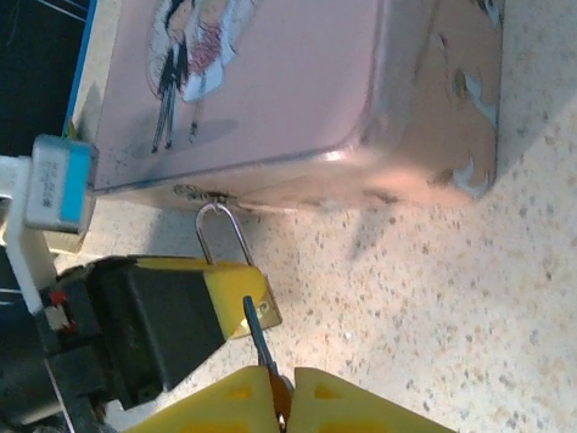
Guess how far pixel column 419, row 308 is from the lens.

8.6 inches

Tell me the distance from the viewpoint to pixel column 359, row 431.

2.8 inches

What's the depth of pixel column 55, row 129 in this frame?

28.4 inches

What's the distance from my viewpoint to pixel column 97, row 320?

7.6 inches

